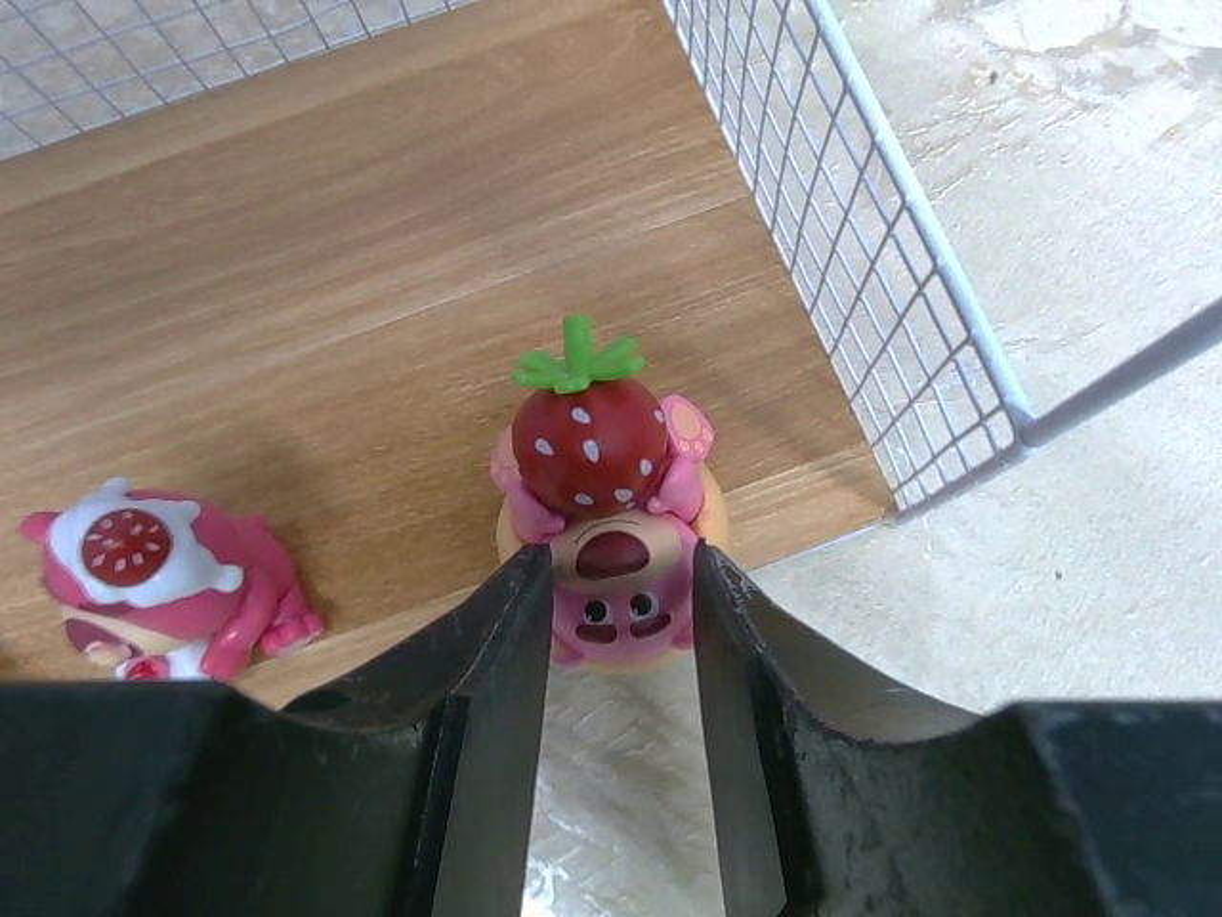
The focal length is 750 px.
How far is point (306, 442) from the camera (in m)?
0.20
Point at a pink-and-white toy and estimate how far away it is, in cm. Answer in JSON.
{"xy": [172, 587], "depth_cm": 13.6}
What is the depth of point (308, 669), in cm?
18.4
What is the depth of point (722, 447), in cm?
19.2
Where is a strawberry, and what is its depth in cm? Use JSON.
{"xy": [587, 434], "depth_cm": 13.5}
